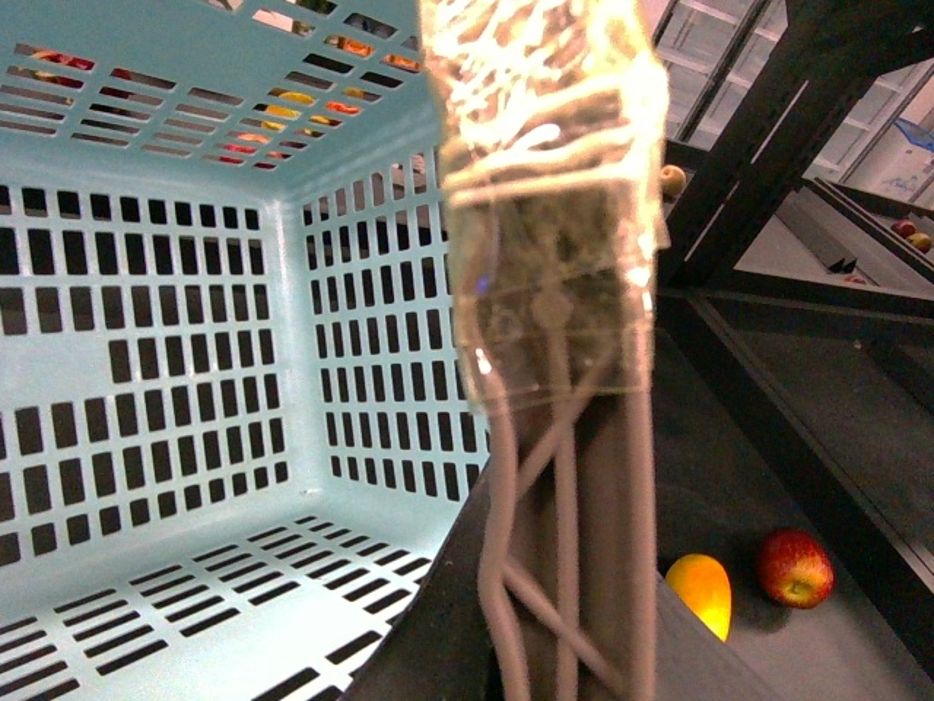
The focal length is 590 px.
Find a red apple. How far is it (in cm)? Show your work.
Pixel: (793, 568)
Endpoints: (796, 529), (796, 606)
Size in the image = 606 - 529 = 77 px
Actual size ≈ 8.9 cm
Distance from the camera = focal length * actual size / size in the image = 590 * 8.9 / 77 = 68.2 cm
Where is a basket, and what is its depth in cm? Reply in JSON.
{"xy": [244, 444], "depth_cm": 32.9}
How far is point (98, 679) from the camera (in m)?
0.207
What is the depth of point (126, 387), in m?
0.290
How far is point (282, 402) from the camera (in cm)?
35.2
